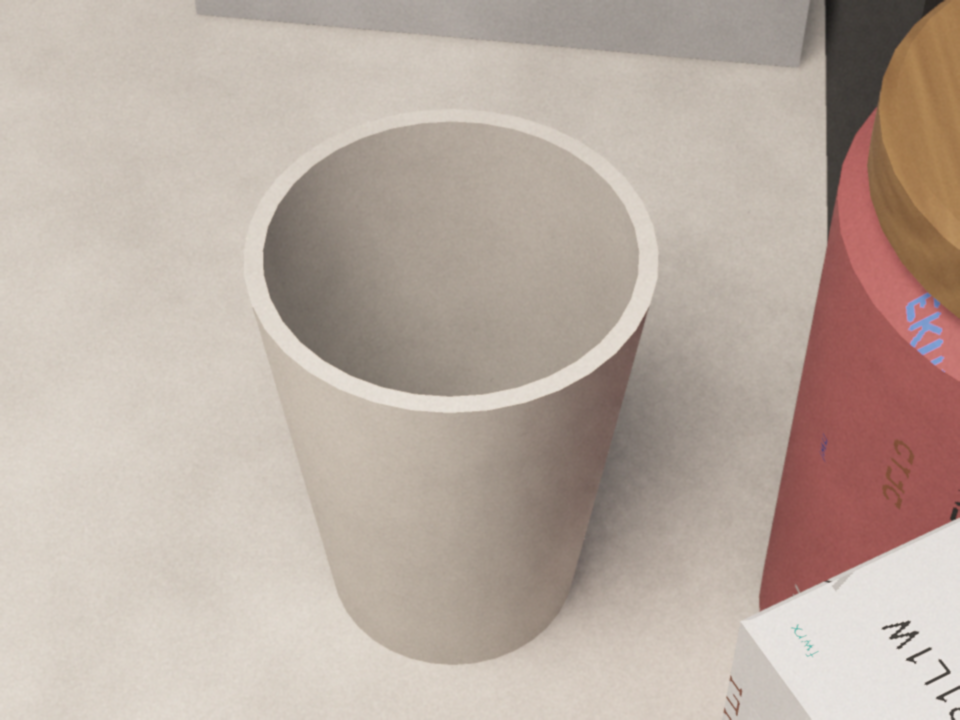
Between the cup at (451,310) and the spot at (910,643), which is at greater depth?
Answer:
the cup at (451,310)
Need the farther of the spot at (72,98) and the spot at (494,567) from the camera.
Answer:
the spot at (72,98)
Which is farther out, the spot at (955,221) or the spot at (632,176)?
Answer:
the spot at (632,176)
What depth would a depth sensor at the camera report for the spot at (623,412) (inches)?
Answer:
16.2 in
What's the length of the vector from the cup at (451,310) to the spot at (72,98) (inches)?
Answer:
5.7 in
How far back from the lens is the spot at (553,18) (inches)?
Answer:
18.8 in
